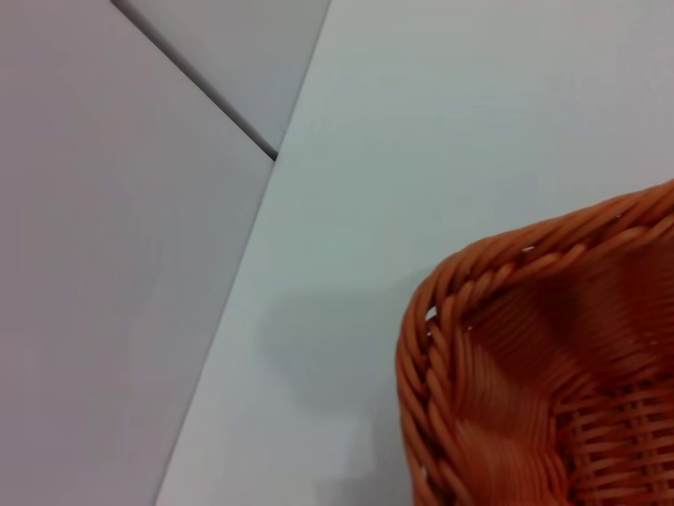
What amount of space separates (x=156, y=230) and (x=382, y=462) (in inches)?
5.21

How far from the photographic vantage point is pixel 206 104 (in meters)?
0.244

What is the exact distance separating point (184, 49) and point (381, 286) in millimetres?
130

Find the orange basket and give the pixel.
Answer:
(506, 357)

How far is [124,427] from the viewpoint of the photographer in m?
0.249

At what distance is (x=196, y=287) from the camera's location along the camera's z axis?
0.885 ft

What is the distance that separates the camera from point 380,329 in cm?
28.4

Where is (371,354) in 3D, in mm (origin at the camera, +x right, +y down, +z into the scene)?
(18, 44, 283)

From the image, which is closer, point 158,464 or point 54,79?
point 54,79

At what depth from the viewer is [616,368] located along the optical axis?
22.5 cm

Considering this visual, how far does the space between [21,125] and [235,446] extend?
0.177 metres

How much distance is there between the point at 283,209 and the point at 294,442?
0.354 feet

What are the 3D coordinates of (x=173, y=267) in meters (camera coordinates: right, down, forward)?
(-0.061, 0.004, 0.250)

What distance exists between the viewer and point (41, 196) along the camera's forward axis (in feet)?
0.598

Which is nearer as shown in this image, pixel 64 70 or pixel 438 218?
pixel 64 70

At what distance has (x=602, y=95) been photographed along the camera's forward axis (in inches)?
10.57

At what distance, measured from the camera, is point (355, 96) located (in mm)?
313
